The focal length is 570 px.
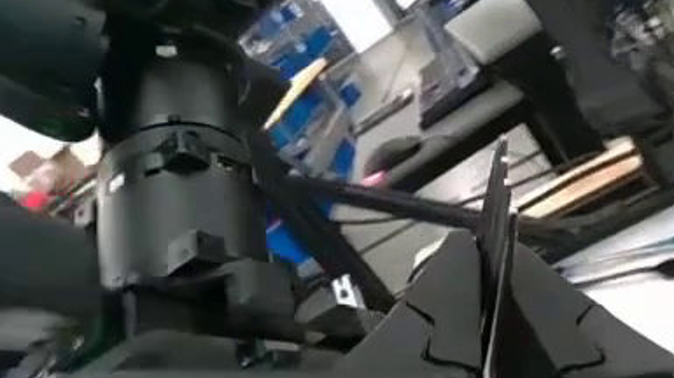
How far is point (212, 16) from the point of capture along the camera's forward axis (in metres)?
0.24

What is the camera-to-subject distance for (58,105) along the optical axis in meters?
0.22

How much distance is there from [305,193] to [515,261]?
0.52 metres

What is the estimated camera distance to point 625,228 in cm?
55.2

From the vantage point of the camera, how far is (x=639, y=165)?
0.59 meters

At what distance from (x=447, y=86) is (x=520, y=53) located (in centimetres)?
21.9

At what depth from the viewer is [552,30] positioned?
47.5cm

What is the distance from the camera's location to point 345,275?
644 mm

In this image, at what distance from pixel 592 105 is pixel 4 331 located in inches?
19.30

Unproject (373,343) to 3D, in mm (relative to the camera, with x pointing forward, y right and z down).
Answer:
(66, 4, 18)

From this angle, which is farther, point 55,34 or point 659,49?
point 659,49

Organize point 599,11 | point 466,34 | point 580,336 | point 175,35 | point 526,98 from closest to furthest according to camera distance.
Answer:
1. point 580,336
2. point 175,35
3. point 599,11
4. point 526,98
5. point 466,34

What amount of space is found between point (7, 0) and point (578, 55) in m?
0.43

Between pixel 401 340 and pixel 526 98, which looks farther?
pixel 526 98

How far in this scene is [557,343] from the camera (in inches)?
2.48

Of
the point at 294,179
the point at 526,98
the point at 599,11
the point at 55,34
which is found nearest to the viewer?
the point at 55,34

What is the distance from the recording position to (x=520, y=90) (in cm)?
92.5

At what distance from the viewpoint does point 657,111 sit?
0.49 meters

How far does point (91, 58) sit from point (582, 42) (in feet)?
1.33

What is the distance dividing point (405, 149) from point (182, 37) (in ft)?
2.50

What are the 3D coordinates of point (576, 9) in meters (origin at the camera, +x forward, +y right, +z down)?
(0.454, 0.205, -0.154)

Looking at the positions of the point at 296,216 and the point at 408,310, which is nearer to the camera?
the point at 408,310

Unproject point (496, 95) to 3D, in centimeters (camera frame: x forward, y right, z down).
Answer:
(97.0, 28.3, -16.6)
